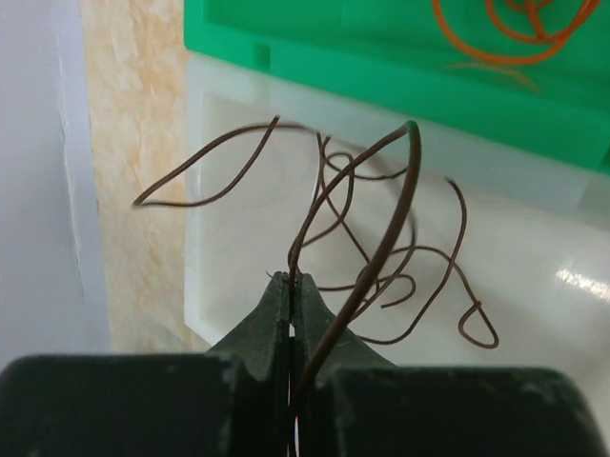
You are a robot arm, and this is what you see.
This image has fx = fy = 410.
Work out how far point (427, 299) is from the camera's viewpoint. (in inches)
7.8 inches

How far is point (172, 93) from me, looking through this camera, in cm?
26.7 centimetres

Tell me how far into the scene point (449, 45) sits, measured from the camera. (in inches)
6.0 inches

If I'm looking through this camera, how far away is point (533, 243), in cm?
16.1 centimetres

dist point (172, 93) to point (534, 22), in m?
0.210 metres

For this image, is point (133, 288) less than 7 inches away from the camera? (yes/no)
no

